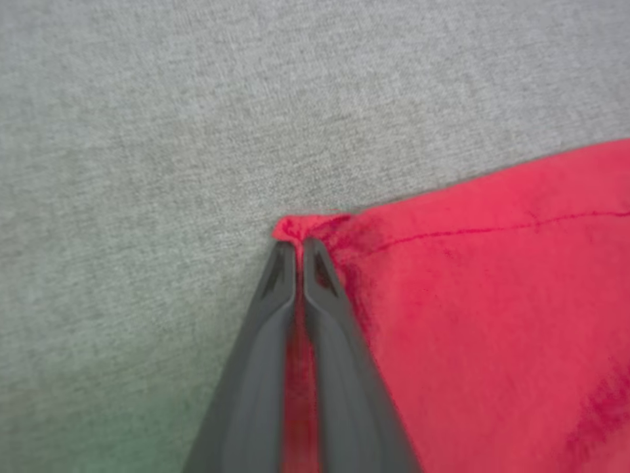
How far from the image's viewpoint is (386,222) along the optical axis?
9.6 centimetres

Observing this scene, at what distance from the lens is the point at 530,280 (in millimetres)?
99

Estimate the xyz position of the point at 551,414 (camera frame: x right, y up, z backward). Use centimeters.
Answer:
(7.0, -5.3, -9.5)

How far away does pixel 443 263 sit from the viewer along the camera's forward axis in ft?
0.32

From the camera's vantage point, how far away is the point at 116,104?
90 mm

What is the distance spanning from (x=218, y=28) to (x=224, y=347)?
0.10 meters

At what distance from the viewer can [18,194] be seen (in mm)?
84

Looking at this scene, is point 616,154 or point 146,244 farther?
point 616,154

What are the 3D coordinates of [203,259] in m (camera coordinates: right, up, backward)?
(-0.031, -0.007, -0.089)

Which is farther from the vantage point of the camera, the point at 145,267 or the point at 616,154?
the point at 616,154

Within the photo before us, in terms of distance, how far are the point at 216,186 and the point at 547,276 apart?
10.4cm

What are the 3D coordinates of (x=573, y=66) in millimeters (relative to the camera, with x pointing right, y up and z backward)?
(95, 63, -115)

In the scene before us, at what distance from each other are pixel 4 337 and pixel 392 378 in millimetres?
105

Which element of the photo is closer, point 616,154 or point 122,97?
point 122,97

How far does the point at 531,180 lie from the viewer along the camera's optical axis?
106 millimetres

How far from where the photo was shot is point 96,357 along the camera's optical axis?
8.3cm

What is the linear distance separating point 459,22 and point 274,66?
0.07 metres

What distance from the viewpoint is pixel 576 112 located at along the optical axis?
11.2 cm

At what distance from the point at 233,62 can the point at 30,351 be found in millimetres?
99

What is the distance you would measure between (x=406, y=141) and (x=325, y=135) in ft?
0.09

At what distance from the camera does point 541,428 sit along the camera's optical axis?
0.309ft
